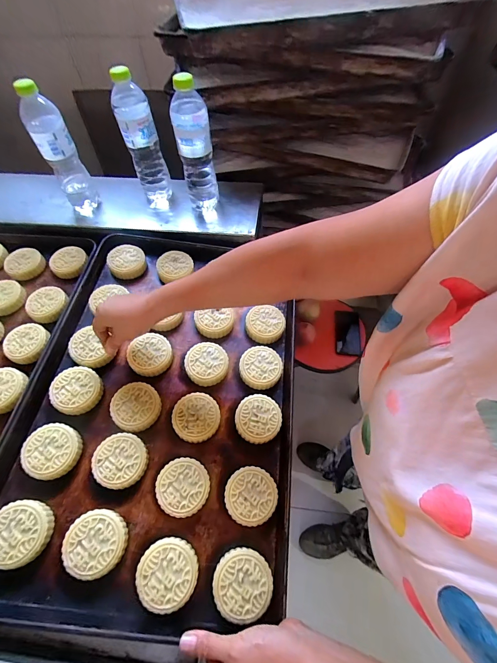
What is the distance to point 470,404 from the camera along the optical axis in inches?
8.48

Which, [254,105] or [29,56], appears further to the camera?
[29,56]

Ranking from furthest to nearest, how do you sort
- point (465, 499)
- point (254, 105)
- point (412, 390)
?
point (254, 105) > point (412, 390) > point (465, 499)

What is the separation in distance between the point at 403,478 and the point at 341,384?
46.38 inches

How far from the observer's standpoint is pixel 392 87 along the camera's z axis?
0.69m

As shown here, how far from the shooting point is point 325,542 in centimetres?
103.7

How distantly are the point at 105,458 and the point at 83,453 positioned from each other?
0.05 metres

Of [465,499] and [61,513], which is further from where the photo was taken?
[61,513]

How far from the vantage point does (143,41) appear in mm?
950

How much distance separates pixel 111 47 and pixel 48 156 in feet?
2.40

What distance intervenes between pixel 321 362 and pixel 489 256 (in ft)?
2.59

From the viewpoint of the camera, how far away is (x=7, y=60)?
1003 millimetres

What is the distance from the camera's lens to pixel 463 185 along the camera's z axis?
197mm

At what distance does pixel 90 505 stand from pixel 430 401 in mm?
436

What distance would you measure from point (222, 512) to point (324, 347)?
25.49 inches

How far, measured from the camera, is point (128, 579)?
387 mm

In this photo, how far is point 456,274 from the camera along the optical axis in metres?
0.22

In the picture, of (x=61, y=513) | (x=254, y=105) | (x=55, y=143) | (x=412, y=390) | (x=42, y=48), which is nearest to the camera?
(x=412, y=390)

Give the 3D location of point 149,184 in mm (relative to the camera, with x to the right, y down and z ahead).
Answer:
(-210, -312, 650)

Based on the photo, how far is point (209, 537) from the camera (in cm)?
41.1

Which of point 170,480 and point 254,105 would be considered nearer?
point 170,480

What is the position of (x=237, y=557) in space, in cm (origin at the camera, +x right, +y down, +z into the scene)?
(-1.4, 28.3, 38.4)

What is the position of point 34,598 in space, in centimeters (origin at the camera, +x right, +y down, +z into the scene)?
(-25.6, 31.9, 36.7)
